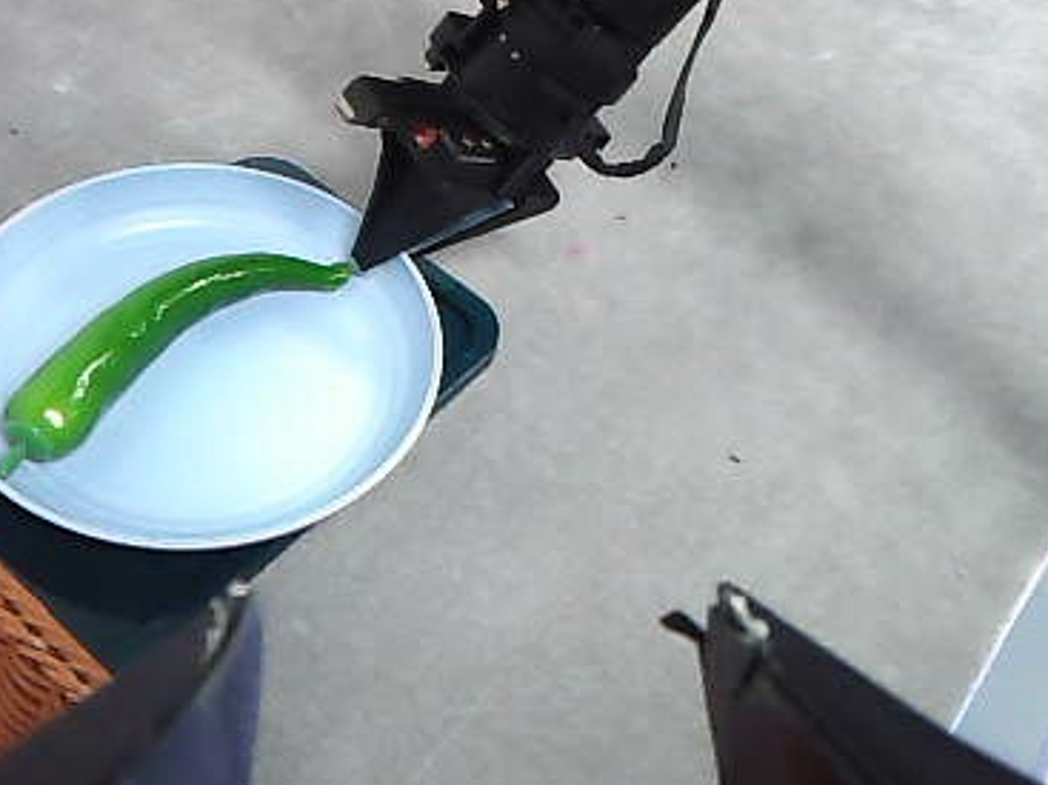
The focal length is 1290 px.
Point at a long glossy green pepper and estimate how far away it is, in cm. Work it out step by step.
Position in the image: (55, 409)
Edges: (4, 429), (287, 257)
Apparent span = √((287 − 4)² + (429 − 257)²) = 331 px
True span ≈ 14.0 cm
Distance from the camera = focal length × true span / apparent span = 1290 × 14.0 / 331 = 54.6 cm
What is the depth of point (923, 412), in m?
0.600
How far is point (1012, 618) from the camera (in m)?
0.535
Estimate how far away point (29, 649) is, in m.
0.399
